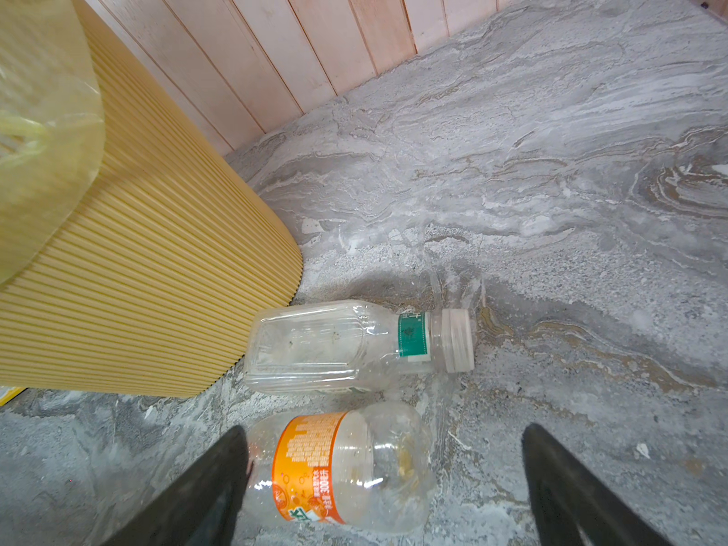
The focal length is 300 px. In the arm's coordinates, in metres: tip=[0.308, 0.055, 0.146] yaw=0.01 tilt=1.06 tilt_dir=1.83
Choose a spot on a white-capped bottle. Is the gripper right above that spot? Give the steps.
White-capped bottle: pixel (336, 346)
Going straight down, the gripper lands at: (469, 456)
Offset right in the picture ≈ -0.071 m
Offset up in the picture ≈ 0.061 m
Picture right, in the arm's axes = (cos(yaw), sin(yaw)) = (cos(0.01), sin(0.01)) = (1.000, 0.010)
Picture up, in the arm's axes = (-sin(yaw), cos(yaw)) = (-0.010, 1.000)
Move = offset right * picture right + offset up * picture up = -0.071 * (1.000, 0.010) + 0.061 * (-0.010, 1.000) = (-0.072, 0.060) m
New position = tip + move = (0.308, 0.055) + (-0.072, 0.060) = (0.236, 0.115) m
Length of the move = sqrt((-0.072)^2 + 0.060^2) = 0.094 m
Lined up (within 0.02 m)? 0.094 >= 0.02, so no
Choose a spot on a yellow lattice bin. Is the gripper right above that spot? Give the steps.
Yellow lattice bin: pixel (127, 311)
Going straight down, the gripper lands at: (469, 456)
Offset right in the picture ≈ -0.200 m
Offset up in the picture ≈ 0.078 m
Picture right, in the arm's axes = (cos(yaw), sin(yaw)) = (cos(0.01), sin(0.01)) = (1.000, 0.010)
Picture up, in the arm's axes = (-sin(yaw), cos(yaw)) = (-0.010, 1.000)
Move = offset right * picture right + offset up * picture up = -0.200 * (1.000, 0.010) + 0.078 * (-0.010, 1.000) = (-0.201, 0.076) m
New position = tip + move = (0.308, 0.055) + (-0.201, 0.076) = (0.107, 0.131) m
Length of the move = sqrt((-0.201)^2 + 0.076^2) = 0.215 m
Lined up (within 0.02 m)? 0.215 >= 0.02, so no
